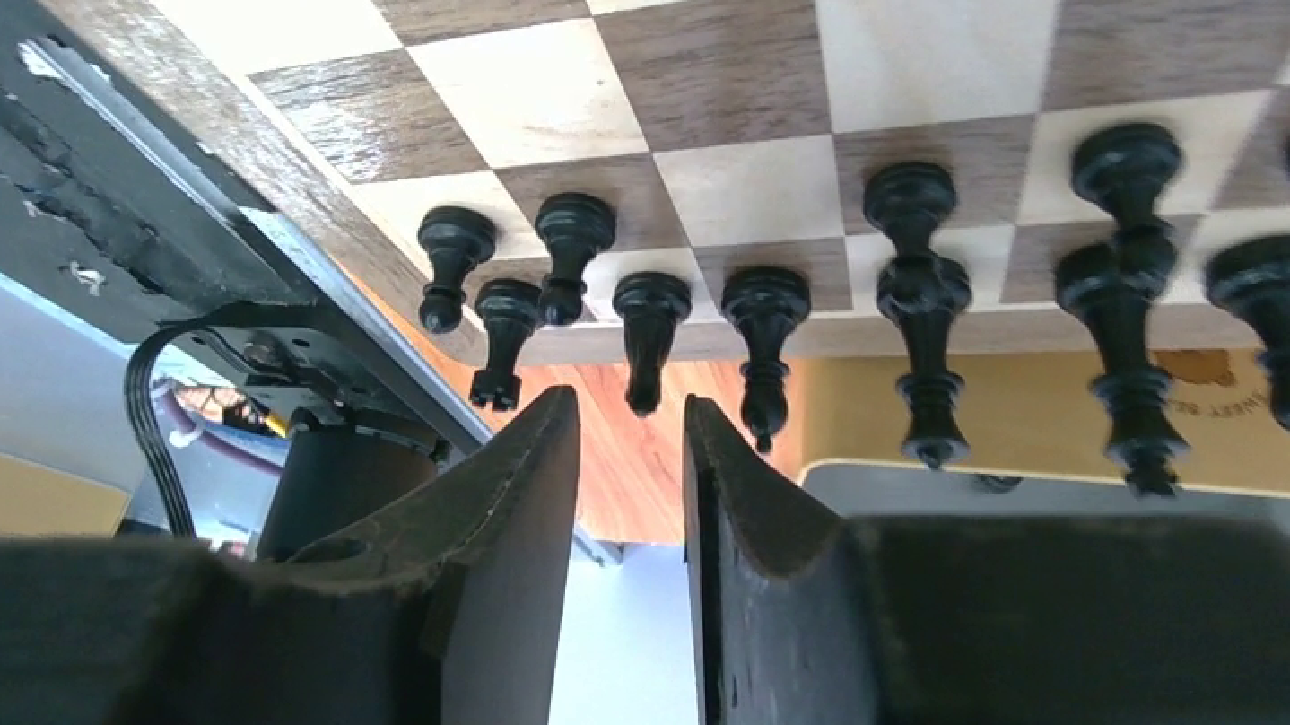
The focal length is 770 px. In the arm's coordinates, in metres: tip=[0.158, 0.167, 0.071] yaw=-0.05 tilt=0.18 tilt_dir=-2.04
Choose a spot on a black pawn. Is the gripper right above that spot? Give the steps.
Black pawn: pixel (1265, 275)
Spot straight below the gripper: (641, 264)
Offset right in the image ~ 0.113 m
Offset up in the image ~ 0.023 m
Image right, in the arm's axes = (cos(yaw), sin(yaw)) = (cos(-0.05), sin(-0.05)) = (0.999, -0.050)
Image up, in the arm's axes = (-sin(yaw), cos(yaw)) = (0.050, 0.999)
Move = offset right * image right + offset up * image up = 0.113 * (0.999, -0.050) + 0.023 * (0.050, 0.999) = (0.114, 0.017) m
Target = tip + move = (0.158, 0.167) + (0.114, 0.017) = (0.272, 0.184) m
Distance to move = sqrt(0.114**2 + 0.017**2) = 0.115 m
Lined up (within 0.02 m)? 0.115 >= 0.02, so no
